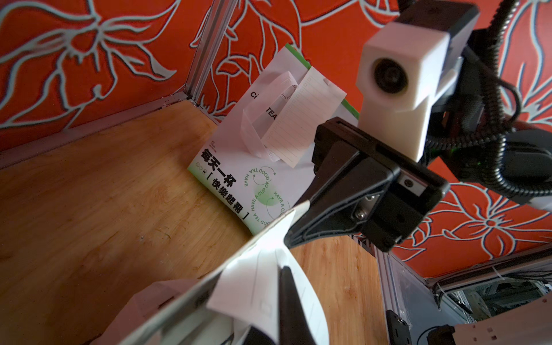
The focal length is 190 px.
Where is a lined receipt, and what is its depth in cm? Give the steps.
Position in the image: (313, 103)
Endpoints: (277, 154), (329, 80)
Size in the image = sqrt((329 - 277)^2 + (154 - 80)^2) = 90 px
Real size ≈ 13.8 cm
Distance from the camera = focal length * real size / size in the image = 190 * 13.8 / 90 = 29.1 cm
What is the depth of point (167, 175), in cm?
35.8
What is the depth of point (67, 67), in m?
0.265
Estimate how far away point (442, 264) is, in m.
0.655
